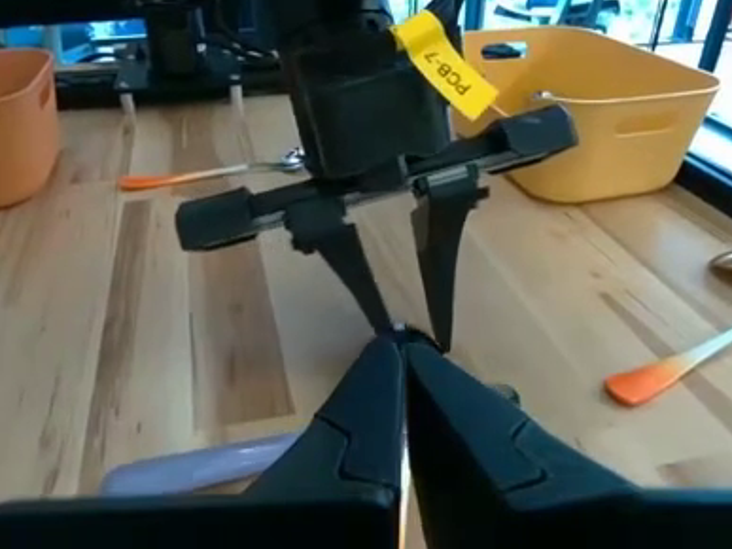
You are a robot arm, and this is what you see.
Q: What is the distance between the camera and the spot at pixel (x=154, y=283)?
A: approximately 35.3 cm
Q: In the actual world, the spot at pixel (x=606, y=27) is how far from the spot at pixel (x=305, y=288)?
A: approximately 354.2 cm
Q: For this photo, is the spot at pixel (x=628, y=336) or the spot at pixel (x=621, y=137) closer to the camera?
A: the spot at pixel (x=628, y=336)
